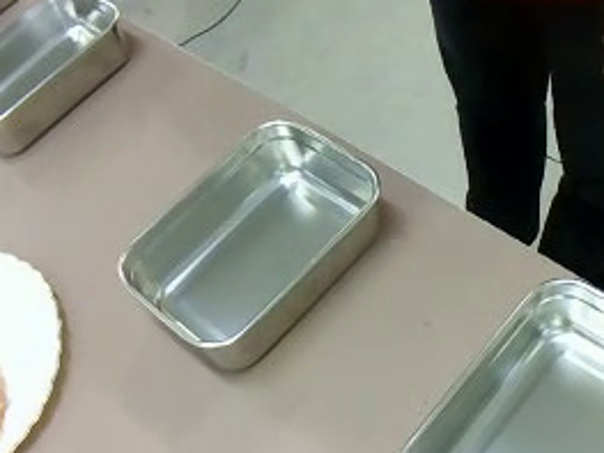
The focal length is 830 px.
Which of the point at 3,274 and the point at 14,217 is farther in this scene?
the point at 14,217

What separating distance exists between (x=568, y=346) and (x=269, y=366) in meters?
0.212

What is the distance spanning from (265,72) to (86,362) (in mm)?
1598

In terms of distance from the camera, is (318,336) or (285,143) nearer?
(318,336)

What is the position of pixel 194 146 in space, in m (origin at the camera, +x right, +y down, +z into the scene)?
(-0.098, -0.072, 0.739)

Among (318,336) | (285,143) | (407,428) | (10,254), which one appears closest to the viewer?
(407,428)

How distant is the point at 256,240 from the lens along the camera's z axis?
0.661m

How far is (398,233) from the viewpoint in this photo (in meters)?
0.636

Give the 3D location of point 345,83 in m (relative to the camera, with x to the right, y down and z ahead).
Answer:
(0.106, -0.356, 2.052)

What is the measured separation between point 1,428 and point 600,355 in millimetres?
444

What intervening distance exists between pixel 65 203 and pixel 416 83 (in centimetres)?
139.6

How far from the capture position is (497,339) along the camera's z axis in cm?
50.9

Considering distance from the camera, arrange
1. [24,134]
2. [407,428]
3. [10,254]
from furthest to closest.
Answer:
[24,134] > [10,254] > [407,428]

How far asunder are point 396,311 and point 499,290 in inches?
3.02

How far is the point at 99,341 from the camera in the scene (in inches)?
25.05

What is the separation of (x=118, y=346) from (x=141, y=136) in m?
0.221

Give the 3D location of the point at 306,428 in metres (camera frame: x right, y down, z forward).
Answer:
(0.002, 0.138, 0.557)

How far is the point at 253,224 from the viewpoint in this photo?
67.1cm

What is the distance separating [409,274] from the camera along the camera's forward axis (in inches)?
24.06

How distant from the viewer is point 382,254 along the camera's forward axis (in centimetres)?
62.8

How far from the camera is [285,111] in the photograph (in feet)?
2.425

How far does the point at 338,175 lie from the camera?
2.111 feet
